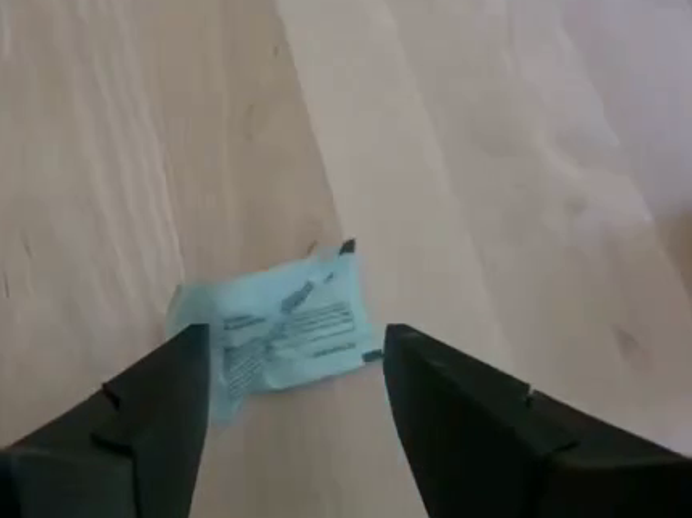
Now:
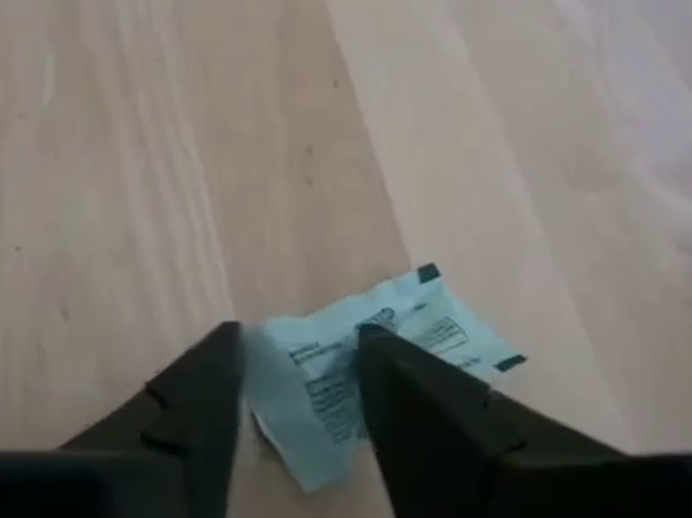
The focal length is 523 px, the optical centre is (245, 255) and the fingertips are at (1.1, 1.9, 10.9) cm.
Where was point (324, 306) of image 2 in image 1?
[262, 266]
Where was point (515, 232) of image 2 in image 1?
[430, 197]
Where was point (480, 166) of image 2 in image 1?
[402, 141]
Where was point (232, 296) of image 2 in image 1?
[179, 241]
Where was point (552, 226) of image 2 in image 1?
[461, 190]
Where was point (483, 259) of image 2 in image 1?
[402, 221]
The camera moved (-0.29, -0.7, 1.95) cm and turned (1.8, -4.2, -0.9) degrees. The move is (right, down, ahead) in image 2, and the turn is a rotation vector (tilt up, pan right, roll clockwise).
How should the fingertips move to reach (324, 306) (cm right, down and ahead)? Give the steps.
Same point in image 1: (262, 266)
Lens distortion: small
With the camera's turn undone = (262, 266) rotated by (-1.8, 4.2, 0.9) degrees = (300, 283)
Parallax in x = 300 - 324 = -24 px
Pixels from centre = 300 - 245 = 55 px
Depth = (focal length · move right - pixels from centre · move ahead) / parallax = (523 · (-0.29) - 55 · 1.95) / (-24) = (-151.67 - 107.25) / (-24) = -258.92 / (-24) = 10.8 cm
Right of the camera = (x - centre x) · depth / focal length = (324 - 245) · 10.8 / 523 = 1.6 cm
Down from the camera = (y - centre y) · depth / focal length = (306 - 255) · 10.8 / 523 = 1.1 cm
From the fingertips = (right, down, depth) - fingertips = (1.6, 1.1, 10.8) - (1.1, 1.9, 10.9) = (0.5, -0.8, -0.1) cm
Between the fingers? yes
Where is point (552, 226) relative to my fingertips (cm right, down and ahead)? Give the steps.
Same point in image 1: (461, 190)
Lens distortion: small
With the camera's turn undone = (461, 190) rotated by (-1.8, 4.2, 0.9) degrees = (507, 209)
Parallax in x = 507 - 552 = -45 px
Pixels from centre = 507 - 245 = 262 px
Depth = (focal length · move right - pixels from centre · move ahead) / parallax = (523 · (-0.29) - 262 · 1.95) / (-45) = (-151.67 - 510.9) / (-45) = -662.57 / (-45) = 14.7 cm
Right of the camera = (x - centre x) · depth / focal length = (552 - 245) · 14.7 / 523 = 8.6 cm
Down from the camera = (y - centre y) · depth / focal length = (226 - 255) · 14.7 / 523 = -0.8 cm
From the fingertips = (right, down, depth) - fingertips = (8.6, -0.8, 14.7) - (1.1, 1.9, 10.9) = (7.5, -2.7, 3.8) cm
Between the fingers? no
